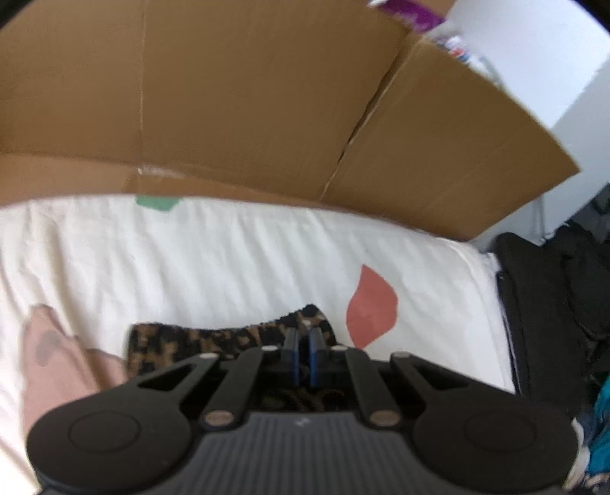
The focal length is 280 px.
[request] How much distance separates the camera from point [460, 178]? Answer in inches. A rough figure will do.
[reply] 10 in
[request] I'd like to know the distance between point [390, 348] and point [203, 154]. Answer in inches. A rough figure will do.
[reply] 10 in
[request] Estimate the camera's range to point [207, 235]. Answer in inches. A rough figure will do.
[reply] 9 in
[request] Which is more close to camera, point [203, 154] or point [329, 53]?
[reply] point [329, 53]
